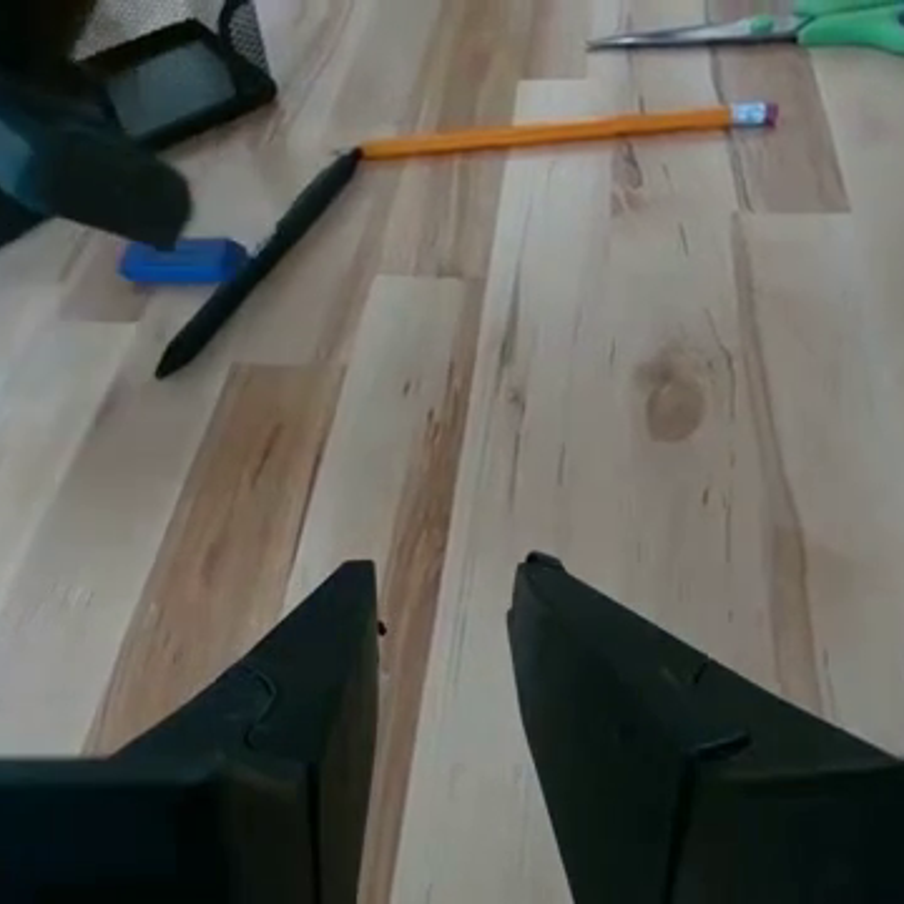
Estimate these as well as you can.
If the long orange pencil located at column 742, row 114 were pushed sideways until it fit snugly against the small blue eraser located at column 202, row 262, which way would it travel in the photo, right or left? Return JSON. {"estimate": "left"}
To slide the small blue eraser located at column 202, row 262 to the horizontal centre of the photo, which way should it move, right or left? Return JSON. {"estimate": "right"}
